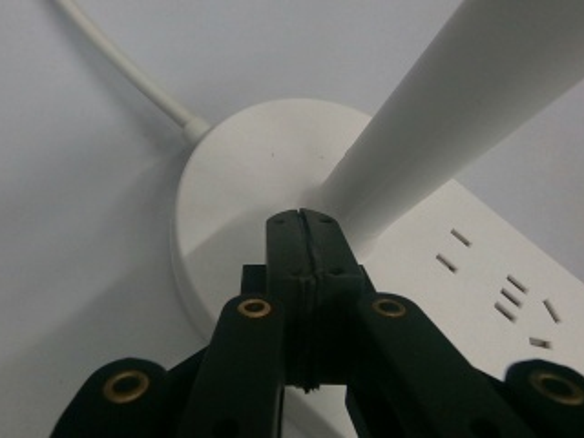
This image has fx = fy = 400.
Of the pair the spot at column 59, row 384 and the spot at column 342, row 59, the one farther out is the spot at column 342, row 59.
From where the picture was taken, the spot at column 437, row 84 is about 71 mm away.
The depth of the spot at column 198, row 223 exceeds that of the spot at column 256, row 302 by 41 mm.
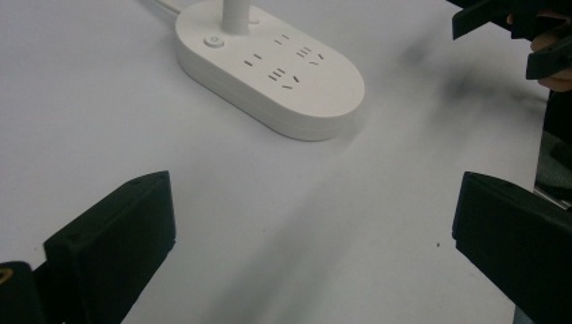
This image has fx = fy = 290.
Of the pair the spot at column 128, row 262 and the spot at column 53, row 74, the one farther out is the spot at column 53, row 74.
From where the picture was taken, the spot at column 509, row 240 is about 72 mm away.
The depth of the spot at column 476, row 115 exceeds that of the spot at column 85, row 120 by 104 mm.
